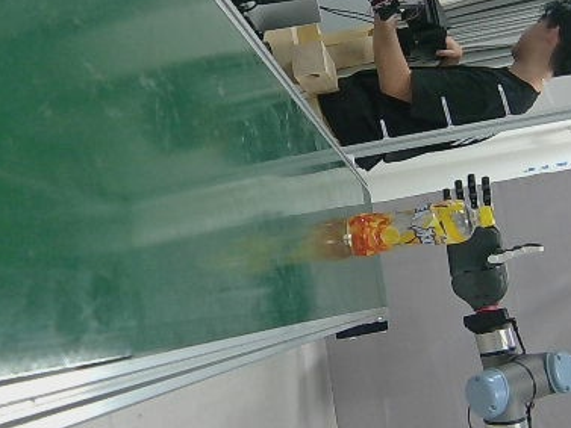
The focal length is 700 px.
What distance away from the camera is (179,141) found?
38.7 cm

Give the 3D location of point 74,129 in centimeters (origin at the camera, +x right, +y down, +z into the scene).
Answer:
(-8.1, -3.3, 27.1)

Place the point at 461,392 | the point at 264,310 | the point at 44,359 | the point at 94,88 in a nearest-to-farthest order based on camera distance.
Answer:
the point at 44,359 < the point at 94,88 < the point at 264,310 < the point at 461,392

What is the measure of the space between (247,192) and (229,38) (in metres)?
0.122

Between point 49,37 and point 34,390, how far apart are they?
127 mm

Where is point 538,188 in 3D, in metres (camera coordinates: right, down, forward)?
(0.623, -0.063, 1.706)

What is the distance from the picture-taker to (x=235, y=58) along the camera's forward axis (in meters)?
0.552

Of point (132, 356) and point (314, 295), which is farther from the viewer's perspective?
point (314, 295)

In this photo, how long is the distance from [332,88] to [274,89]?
4.434ft

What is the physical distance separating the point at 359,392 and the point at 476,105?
31.97 inches

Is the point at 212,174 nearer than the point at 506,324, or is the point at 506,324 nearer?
the point at 212,174

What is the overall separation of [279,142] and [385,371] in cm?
117.8

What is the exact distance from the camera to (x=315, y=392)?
1.594 m

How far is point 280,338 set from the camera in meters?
0.565

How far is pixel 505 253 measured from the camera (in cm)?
133.5

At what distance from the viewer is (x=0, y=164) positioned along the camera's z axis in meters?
0.221

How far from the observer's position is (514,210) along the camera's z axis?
1.719 m

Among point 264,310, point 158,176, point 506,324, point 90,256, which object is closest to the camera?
point 90,256

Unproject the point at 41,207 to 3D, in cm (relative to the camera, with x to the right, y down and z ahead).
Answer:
(-8.3, -0.2, 24.0)

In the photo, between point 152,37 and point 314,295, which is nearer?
point 152,37

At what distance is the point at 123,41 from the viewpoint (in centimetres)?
32.9

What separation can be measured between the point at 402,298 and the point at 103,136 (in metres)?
1.529

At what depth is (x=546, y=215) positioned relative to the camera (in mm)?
1698
